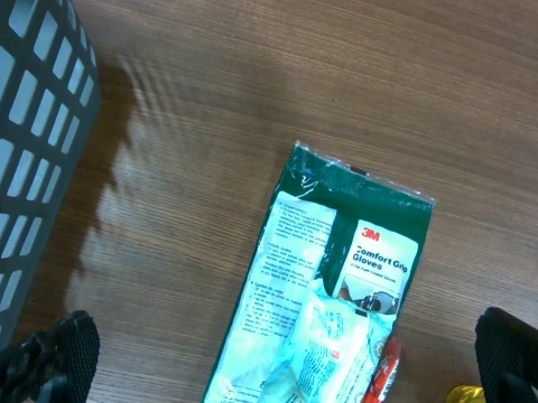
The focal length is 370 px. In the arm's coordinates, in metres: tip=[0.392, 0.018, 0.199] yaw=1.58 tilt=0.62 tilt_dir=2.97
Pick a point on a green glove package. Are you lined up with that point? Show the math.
Green glove package: at (343, 235)
Going straight down, the gripper lands at: (256, 280)
Gap right in the image ≈ 0.071 m
Gap up in the image ≈ 0.037 m
Image right, in the arm's axes = (cos(yaw), sin(yaw)) = (cos(1.58), sin(1.58)) = (-0.009, 1.000)
Image up, in the arm's axes = (-sin(yaw), cos(yaw)) = (-1.000, -0.009)
Move = gap right × image right + gap up × image up = 0.071 × (-0.009, 1.000) + 0.037 × (-1.000, -0.009) = (-0.038, 0.071) m
Goal = tip + move = (0.392, 0.018) + (-0.038, 0.071) = (0.354, 0.089) m
Length of the move = √((-0.038)² + 0.071²) = 0.081 m
Lined up (within 0.02 m)? 0.081 ≥ 0.02, so no
